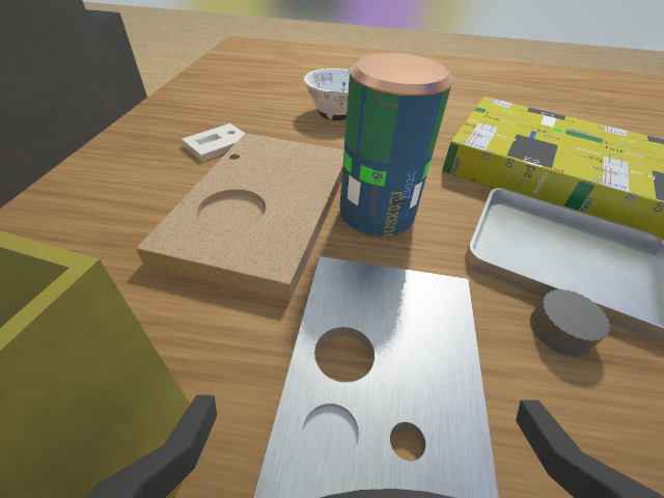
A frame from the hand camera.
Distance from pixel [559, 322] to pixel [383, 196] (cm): 13.7
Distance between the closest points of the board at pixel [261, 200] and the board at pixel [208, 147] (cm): 0.5
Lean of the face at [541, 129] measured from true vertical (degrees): 90
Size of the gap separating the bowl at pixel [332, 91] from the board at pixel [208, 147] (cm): 9.5
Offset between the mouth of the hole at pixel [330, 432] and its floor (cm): 0.4
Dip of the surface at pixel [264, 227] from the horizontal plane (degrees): 0
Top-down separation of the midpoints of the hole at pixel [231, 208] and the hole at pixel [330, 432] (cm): 18.0
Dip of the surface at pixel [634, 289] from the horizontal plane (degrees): 0
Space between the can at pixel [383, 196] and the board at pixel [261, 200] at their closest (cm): 0.9
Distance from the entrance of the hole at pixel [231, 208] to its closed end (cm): 0.6
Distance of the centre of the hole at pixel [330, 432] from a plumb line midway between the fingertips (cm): 1.4
